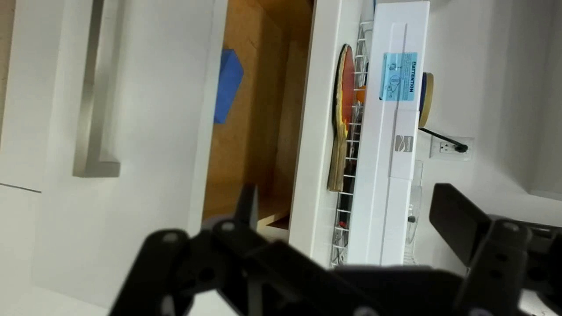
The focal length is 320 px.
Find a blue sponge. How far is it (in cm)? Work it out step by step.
Position in the image: (231, 73)
Opposite edges: (226, 118), (233, 51)
Size in the image = sqrt((233 - 226)^2 + (118 - 51)^2) = 67 px
True size: about 10.2 cm
Depth = focal length * true size / size in the image = 320 * 10.2 / 67 = 48.7 cm
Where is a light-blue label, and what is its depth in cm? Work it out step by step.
Position in the image: (398, 62)
Opposite edges: (397, 100), (399, 53)
Size in the image = sqrt((399 - 397)^2 + (100 - 53)^2) = 47 px
True size: about 9.3 cm
Depth = focal length * true size / size in the image = 320 * 9.3 / 47 = 63.3 cm
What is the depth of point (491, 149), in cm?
96.2
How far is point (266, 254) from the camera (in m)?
0.09
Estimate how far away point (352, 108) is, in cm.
63.9
